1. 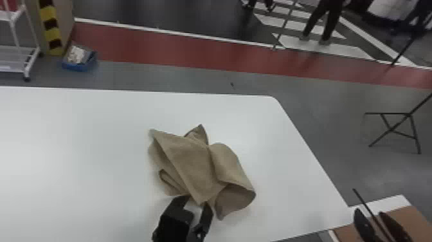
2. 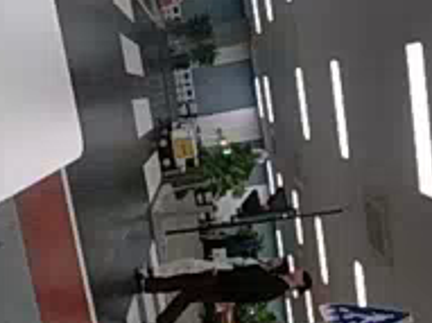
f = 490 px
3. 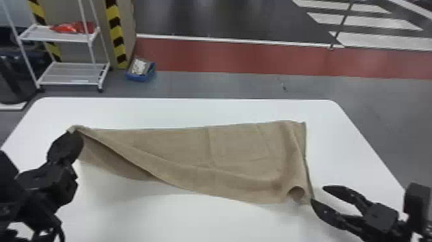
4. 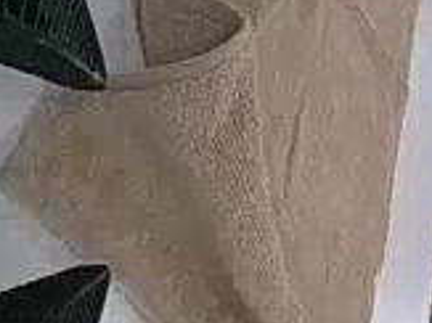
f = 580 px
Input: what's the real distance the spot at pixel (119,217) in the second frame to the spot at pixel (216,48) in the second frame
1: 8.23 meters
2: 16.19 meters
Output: 1
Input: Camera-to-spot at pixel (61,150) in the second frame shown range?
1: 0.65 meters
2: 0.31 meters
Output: 1
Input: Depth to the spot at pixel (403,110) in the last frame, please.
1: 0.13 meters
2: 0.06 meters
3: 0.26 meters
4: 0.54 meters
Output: 4
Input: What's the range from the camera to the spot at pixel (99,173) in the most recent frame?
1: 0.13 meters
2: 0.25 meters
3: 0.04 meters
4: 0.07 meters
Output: 2
